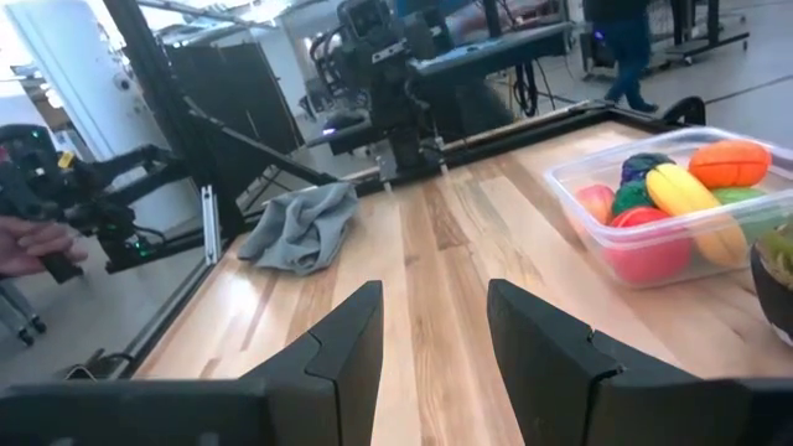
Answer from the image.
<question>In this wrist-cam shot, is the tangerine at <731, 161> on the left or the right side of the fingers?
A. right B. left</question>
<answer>A</answer>
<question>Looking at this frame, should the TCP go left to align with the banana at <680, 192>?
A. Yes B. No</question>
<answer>B</answer>
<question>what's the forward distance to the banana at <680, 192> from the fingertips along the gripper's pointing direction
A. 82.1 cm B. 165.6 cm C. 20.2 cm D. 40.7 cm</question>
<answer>C</answer>
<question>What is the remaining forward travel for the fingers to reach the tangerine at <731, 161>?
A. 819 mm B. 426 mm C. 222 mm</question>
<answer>C</answer>
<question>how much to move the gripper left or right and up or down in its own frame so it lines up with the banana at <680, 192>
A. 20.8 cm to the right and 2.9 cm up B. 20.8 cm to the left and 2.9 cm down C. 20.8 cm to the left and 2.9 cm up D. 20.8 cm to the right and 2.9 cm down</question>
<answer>D</answer>
